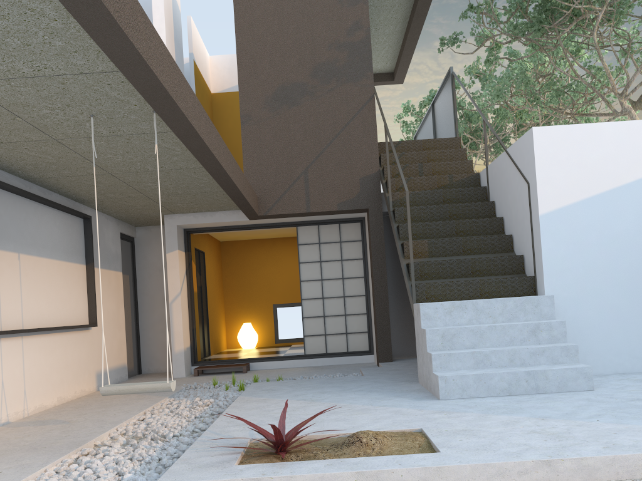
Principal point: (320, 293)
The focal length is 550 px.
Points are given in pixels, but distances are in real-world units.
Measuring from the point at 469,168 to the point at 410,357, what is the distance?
2.56m

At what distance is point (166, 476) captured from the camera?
2610 mm

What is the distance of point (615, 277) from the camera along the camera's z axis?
16.1 feet

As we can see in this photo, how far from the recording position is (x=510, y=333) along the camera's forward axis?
179 inches

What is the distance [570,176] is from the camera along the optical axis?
494 centimetres

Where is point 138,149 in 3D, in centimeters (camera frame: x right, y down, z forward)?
(-147, -116, 448)

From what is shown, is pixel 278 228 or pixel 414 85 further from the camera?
pixel 414 85

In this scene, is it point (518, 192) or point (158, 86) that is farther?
point (518, 192)

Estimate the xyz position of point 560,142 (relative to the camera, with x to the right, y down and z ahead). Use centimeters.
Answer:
(215, -135, 495)

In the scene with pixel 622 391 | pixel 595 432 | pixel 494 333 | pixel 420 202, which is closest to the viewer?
pixel 595 432

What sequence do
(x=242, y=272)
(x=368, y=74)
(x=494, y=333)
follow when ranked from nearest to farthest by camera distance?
(x=494, y=333)
(x=368, y=74)
(x=242, y=272)

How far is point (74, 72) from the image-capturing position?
3.03 meters

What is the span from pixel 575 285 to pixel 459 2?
56.8 ft

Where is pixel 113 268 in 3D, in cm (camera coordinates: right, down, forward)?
(-272, -31, 725)

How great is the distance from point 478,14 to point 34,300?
6.50m

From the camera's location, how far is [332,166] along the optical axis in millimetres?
7114

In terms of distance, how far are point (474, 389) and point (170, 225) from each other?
4840mm

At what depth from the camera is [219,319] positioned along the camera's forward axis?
10002mm

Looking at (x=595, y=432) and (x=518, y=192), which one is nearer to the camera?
(x=595, y=432)

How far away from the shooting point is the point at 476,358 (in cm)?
436

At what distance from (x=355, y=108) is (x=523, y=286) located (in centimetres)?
339

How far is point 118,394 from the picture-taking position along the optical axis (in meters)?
3.60

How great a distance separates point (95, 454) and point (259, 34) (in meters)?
5.70
